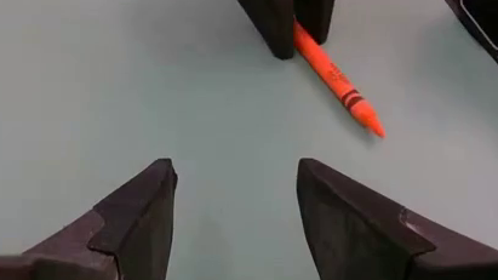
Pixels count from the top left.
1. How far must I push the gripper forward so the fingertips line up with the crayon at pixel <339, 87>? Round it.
Approximately 8 cm.
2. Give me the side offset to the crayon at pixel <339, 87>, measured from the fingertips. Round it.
6 cm to the right.
